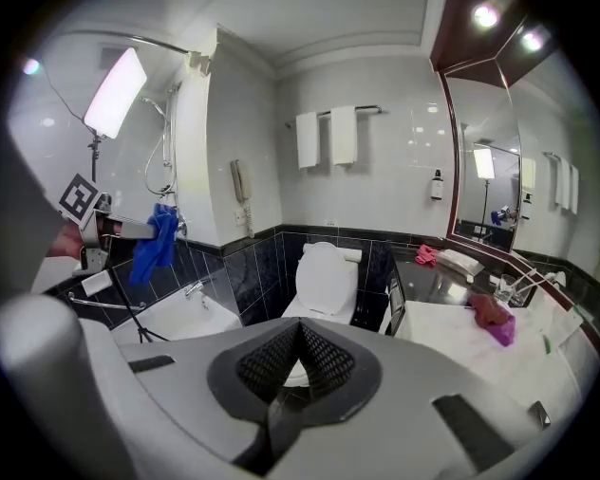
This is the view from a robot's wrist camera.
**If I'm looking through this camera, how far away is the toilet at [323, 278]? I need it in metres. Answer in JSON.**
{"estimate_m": 0.850}

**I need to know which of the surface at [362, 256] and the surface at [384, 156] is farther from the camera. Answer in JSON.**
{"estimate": "surface at [362, 256]"}

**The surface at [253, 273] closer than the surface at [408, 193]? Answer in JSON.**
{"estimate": false}

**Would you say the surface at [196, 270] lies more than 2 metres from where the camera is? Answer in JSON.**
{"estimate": false}

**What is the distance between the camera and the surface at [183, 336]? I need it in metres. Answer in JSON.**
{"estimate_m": 0.685}

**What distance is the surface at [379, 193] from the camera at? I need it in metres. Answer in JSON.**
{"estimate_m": 0.774}

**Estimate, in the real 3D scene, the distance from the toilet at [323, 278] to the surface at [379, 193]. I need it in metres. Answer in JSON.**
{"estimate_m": 0.621}

